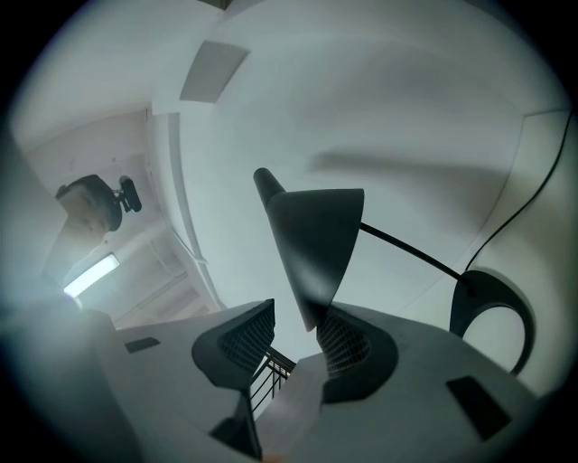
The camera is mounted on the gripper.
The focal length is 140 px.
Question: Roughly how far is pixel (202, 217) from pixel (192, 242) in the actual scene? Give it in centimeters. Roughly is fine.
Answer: 44cm.

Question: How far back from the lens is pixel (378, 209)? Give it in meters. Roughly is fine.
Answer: 0.25m.

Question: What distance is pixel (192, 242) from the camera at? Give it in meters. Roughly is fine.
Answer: 1.02m.

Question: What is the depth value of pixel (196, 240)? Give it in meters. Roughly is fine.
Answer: 1.04m.

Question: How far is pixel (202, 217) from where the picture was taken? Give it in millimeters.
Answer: 758mm.

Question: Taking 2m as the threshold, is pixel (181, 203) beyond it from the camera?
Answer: No.

